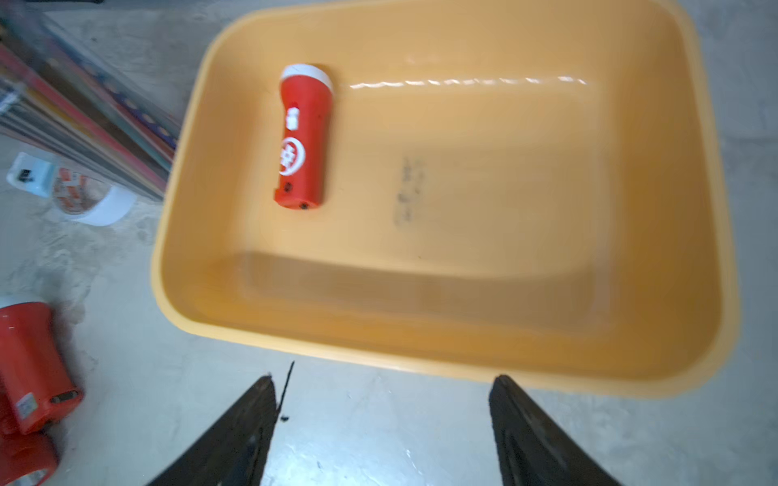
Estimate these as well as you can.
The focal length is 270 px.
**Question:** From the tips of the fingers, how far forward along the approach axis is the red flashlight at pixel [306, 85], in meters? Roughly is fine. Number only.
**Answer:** 0.21

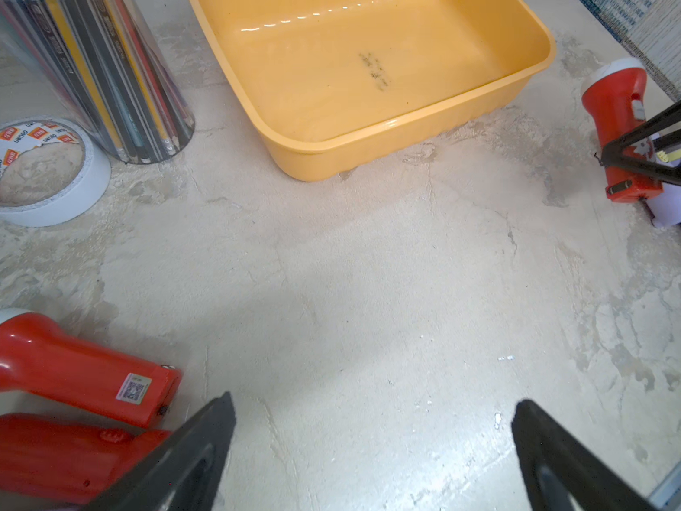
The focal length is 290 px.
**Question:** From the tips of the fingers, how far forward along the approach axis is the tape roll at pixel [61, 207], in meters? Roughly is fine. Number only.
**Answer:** 0.17

